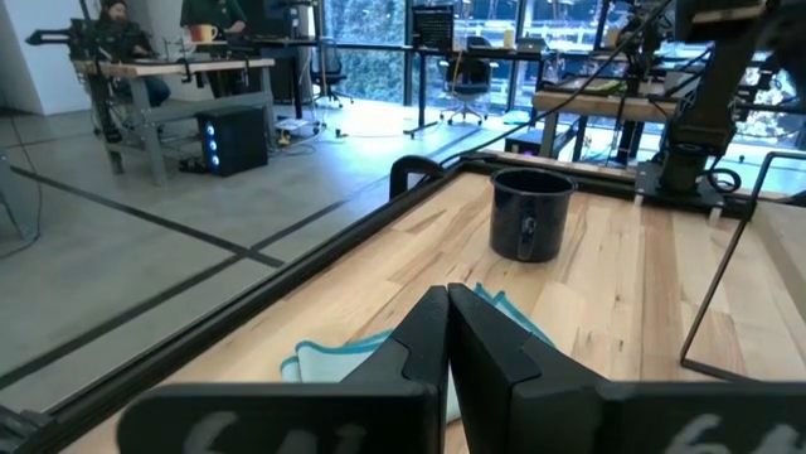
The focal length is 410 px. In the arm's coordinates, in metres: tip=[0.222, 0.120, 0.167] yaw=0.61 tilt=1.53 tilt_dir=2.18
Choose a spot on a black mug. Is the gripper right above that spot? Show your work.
Black mug: at (532, 213)
Going straight down, the gripper lands: below the picture
Gap right in the picture: about 0.134 m
Gap up in the picture: about 0.345 m
Picture right, in the arm's axes = (cos(yaw), sin(yaw)) = (cos(0.61), sin(0.61)) = (0.820, 0.573)
Picture up, in the arm's axes = (-sin(yaw), cos(yaw)) = (-0.573, 0.820)
Move = gap right * picture right + gap up * picture up = 0.134 * (0.820, 0.573) + 0.345 * (-0.573, 0.820) = (-0.088, 0.360) m
New position = tip + move = (0.222, 0.120) + (-0.088, 0.360) = (0.134, 0.480) m
Distance to move = sqrt((-0.088)^2 + 0.360^2) = 0.371 m
Lined up (within 0.02 m)? 0.371 >= 0.02, so no
